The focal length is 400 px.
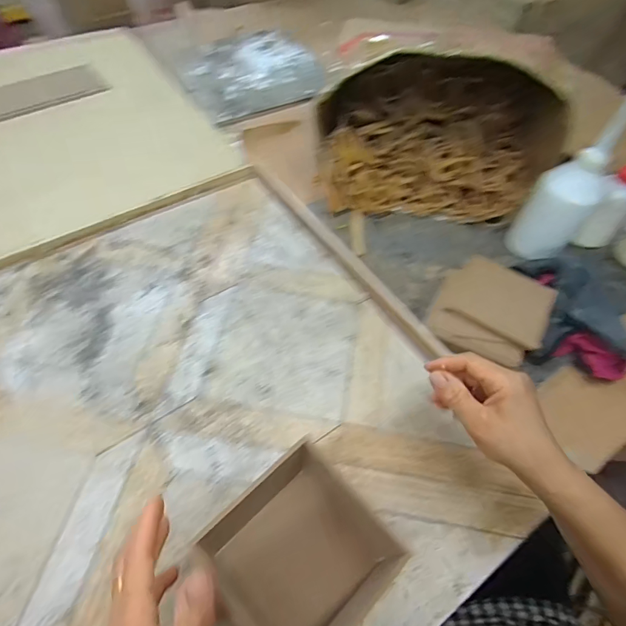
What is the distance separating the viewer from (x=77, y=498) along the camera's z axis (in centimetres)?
38.7

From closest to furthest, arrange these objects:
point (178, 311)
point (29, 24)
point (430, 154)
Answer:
point (178, 311), point (430, 154), point (29, 24)

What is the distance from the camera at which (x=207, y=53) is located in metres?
0.892

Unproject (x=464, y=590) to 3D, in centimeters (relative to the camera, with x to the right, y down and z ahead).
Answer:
(13.4, 24.5, 35.5)

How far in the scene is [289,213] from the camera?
60.9 centimetres

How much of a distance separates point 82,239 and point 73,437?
29.8cm

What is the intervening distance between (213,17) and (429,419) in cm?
102.9

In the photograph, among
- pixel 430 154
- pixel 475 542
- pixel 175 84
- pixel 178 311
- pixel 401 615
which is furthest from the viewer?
pixel 175 84

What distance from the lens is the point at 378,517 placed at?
384 mm

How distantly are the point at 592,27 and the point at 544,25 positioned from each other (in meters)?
0.192

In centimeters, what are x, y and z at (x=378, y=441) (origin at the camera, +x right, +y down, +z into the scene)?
(6.9, 13.6, 42.5)

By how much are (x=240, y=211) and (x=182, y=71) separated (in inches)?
17.19

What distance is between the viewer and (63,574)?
35.2cm

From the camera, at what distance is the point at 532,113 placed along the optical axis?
1.869 ft

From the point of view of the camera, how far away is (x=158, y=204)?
619 millimetres

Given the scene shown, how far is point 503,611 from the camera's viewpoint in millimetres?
439

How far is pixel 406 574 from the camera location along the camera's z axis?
357 mm

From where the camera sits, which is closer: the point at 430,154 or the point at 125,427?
the point at 125,427

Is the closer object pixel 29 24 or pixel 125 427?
pixel 125 427

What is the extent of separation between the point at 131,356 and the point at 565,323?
518 mm

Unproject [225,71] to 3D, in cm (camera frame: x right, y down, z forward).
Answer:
(-18.2, -50.4, 84.1)

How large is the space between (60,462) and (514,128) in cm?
72.8

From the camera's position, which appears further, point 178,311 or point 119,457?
point 178,311
